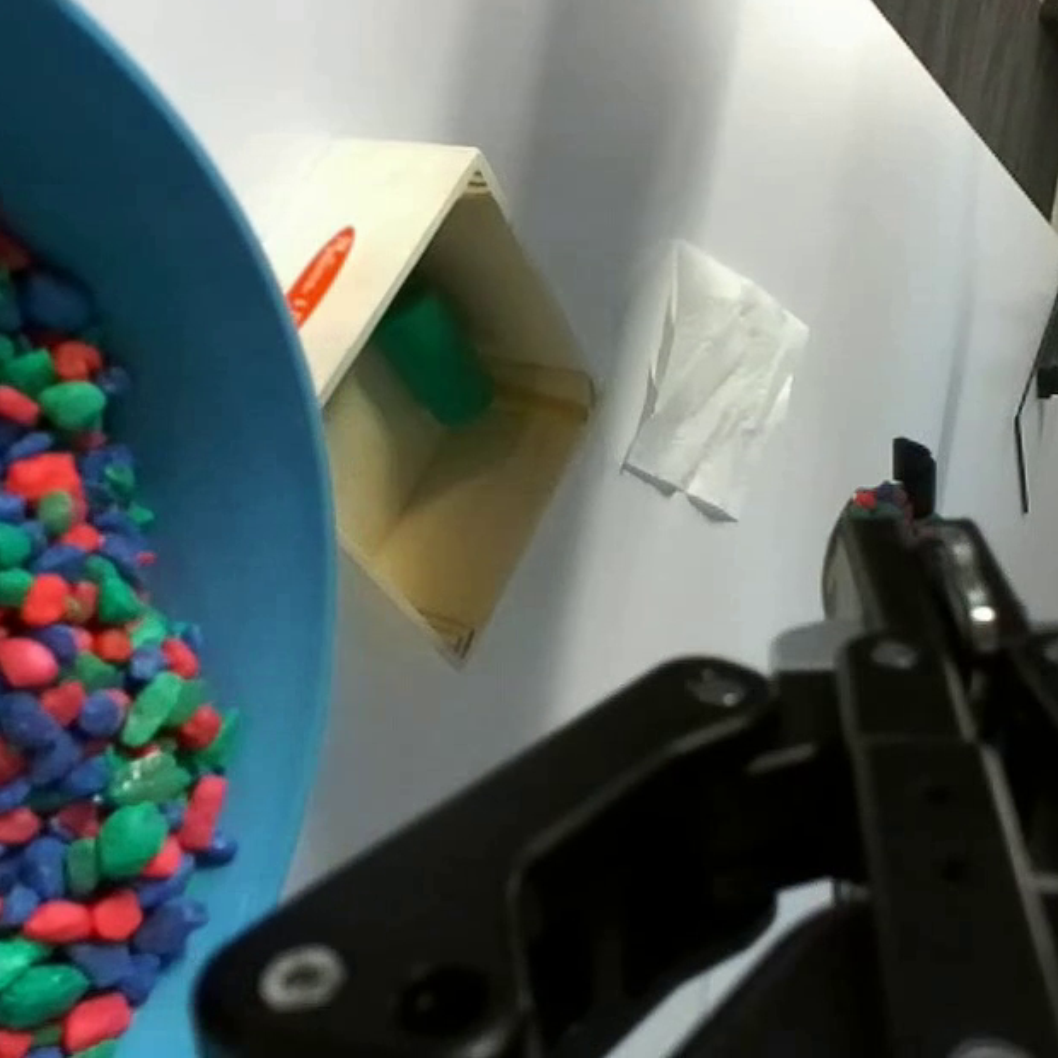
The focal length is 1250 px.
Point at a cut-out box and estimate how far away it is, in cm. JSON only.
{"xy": [393, 210], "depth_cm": 40.4}
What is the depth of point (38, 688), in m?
0.158
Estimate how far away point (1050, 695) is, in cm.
12.0
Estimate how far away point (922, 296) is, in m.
1.042
